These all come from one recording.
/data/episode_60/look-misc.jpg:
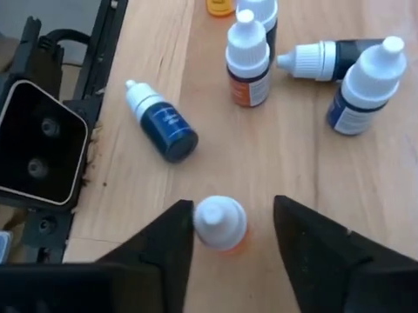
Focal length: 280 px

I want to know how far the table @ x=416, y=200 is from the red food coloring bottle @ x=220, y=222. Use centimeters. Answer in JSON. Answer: {"estimate_cm": 8.3}
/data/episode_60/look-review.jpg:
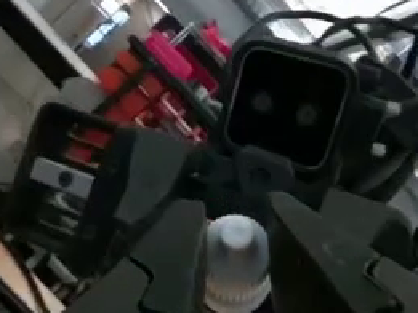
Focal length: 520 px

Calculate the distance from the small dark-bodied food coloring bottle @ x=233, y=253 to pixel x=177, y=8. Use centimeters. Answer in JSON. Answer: {"estimate_cm": 465.7}
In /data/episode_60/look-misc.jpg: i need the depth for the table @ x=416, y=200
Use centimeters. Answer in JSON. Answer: {"estimate_cm": 11.2}
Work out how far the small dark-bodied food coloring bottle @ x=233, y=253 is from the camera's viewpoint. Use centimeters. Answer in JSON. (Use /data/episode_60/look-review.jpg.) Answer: {"estimate_cm": 9.4}
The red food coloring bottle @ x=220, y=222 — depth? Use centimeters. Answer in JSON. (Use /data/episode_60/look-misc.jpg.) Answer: {"estimate_cm": 8.8}
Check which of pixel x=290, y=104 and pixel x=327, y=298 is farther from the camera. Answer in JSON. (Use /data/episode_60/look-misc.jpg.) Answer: {"estimate": "pixel x=290, y=104"}
